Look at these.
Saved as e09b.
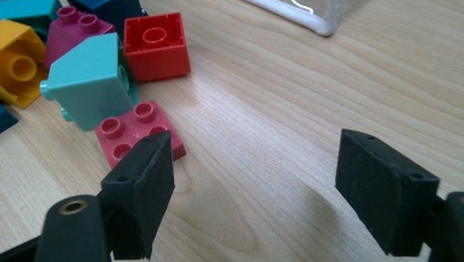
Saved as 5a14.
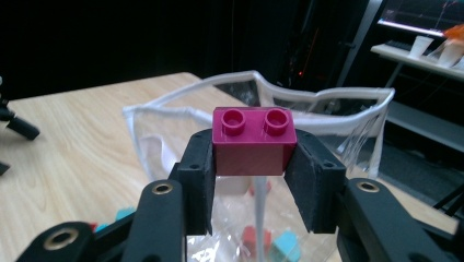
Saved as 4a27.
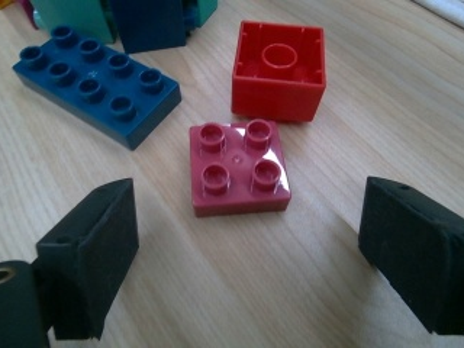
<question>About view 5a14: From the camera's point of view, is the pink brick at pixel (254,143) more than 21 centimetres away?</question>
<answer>no</answer>
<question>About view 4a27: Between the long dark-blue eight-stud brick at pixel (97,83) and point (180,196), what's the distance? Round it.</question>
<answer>I'd say 5 centimetres.</answer>
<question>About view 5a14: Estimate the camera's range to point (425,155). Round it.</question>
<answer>Somewhere near 180 centimetres.</answer>
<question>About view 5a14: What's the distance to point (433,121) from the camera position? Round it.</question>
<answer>About 156 centimetres.</answer>
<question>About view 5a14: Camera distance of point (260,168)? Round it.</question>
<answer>Approximately 10 centimetres.</answer>
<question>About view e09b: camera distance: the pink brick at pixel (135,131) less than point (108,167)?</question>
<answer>yes</answer>
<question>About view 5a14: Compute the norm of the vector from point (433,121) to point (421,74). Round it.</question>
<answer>Around 32 centimetres, point to point.</answer>
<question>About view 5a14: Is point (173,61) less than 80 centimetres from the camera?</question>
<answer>no</answer>
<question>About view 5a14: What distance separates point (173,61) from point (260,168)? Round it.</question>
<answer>Around 166 centimetres, point to point.</answer>
